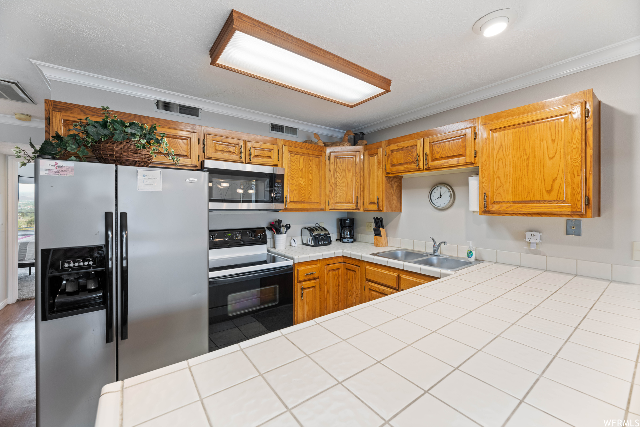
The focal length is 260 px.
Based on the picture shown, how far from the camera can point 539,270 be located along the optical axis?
1.96m

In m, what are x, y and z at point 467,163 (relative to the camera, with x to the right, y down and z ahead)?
(1.19, -0.40, 2.11)

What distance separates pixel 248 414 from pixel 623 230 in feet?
7.83

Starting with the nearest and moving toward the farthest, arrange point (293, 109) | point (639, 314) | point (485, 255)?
point (639, 314) → point (485, 255) → point (293, 109)

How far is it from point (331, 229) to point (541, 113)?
2.46 metres

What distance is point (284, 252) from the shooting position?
8.86 feet

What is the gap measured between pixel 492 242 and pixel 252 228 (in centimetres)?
227

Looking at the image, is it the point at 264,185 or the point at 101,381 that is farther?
the point at 264,185

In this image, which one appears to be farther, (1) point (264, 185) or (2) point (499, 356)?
(1) point (264, 185)

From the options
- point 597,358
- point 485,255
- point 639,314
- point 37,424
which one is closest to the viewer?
point 597,358

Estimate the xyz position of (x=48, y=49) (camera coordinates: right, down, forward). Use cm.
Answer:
(-172, -104, 165)

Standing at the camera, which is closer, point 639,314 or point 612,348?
point 612,348

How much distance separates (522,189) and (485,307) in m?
1.07

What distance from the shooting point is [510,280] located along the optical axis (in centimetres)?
168

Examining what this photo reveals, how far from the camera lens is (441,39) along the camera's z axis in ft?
5.17

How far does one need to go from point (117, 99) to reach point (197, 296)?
1713 mm

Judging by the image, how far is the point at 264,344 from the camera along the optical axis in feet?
2.85

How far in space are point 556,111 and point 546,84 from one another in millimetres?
486

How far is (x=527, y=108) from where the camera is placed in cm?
179

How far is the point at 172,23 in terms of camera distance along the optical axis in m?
1.44

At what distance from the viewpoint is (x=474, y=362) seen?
30.6 inches

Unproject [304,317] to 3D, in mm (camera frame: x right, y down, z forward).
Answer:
(-148, 1015, 2555)

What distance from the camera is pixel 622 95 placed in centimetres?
167
